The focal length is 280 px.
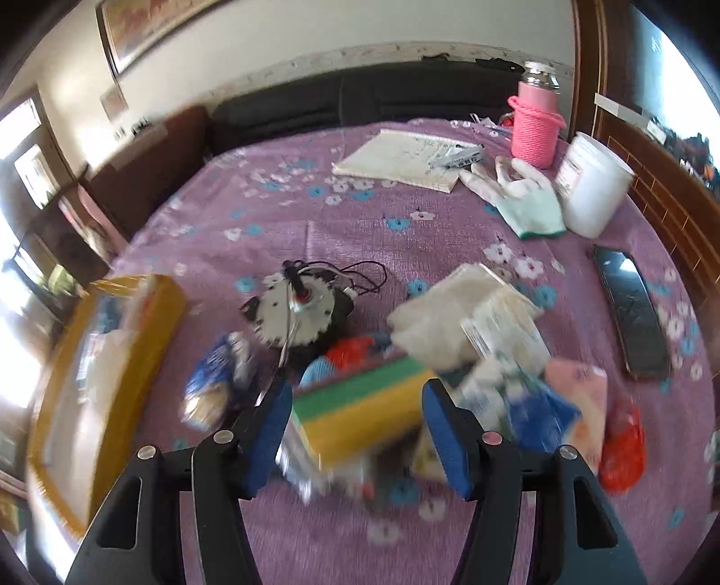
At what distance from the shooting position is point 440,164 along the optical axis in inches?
13.77

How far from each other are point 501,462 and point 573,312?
0.682 feet

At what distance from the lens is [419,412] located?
0.457 feet

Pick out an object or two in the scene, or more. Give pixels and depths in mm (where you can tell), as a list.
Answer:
- red bag (623,450)
- phone (630,311)
- white cloth (446,311): 182 mm

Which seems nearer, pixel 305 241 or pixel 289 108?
pixel 305 241

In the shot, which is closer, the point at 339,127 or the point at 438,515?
the point at 438,515

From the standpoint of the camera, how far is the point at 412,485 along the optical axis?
0.481 feet

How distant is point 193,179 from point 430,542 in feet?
2.457

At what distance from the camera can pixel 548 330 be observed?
0.190 metres

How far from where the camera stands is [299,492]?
15.3 centimetres

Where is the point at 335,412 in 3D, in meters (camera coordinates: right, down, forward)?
(-0.010, 0.050, 0.130)

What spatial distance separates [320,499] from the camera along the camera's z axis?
0.489 feet

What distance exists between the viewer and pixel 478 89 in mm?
916

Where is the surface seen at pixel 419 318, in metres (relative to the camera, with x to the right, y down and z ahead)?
(0.043, 0.005, 0.182)

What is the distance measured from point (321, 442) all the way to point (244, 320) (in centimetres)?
16.7

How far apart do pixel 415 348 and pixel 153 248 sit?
1.487ft

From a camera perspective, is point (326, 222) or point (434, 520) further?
point (326, 222)

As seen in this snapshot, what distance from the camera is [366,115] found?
3.630 ft
